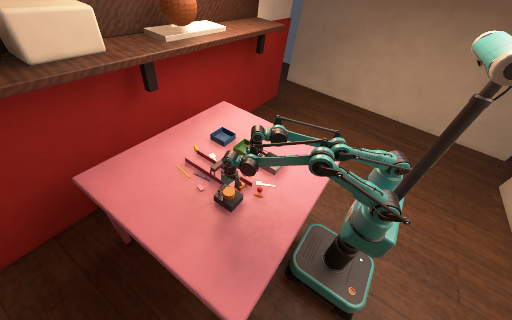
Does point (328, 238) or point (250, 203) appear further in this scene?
point (328, 238)

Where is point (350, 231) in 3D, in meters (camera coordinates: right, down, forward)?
(0.494, 0.374, 1.139)

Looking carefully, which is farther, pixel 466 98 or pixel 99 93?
pixel 466 98

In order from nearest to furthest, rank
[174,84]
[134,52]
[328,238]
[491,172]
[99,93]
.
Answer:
[134,52] → [99,93] → [328,238] → [174,84] → [491,172]

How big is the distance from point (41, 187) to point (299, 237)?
2.024 m

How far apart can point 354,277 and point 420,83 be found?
11.191 ft

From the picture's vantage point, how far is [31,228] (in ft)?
5.195

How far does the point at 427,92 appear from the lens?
348.7 centimetres

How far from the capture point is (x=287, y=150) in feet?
5.485

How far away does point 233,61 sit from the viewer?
261.0 cm

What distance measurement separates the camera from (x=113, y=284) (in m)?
1.557

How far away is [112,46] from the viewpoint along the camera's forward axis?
135.4cm

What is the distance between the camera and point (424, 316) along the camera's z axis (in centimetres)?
164.8

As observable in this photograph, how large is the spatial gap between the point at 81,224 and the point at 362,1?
4.589 meters

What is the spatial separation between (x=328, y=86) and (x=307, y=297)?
380.0 cm

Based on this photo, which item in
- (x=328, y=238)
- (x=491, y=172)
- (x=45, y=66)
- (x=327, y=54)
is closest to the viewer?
(x=45, y=66)

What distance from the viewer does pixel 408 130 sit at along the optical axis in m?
3.731

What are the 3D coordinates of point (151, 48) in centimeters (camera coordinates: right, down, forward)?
(-67.7, -72.3, 141.1)

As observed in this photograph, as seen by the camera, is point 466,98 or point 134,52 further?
point 466,98

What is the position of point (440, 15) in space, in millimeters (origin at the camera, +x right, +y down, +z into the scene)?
(2525, -1978, 2980)

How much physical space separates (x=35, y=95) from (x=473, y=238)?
383.2 cm

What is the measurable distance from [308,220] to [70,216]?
6.829 ft

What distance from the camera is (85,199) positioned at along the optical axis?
72.17 inches
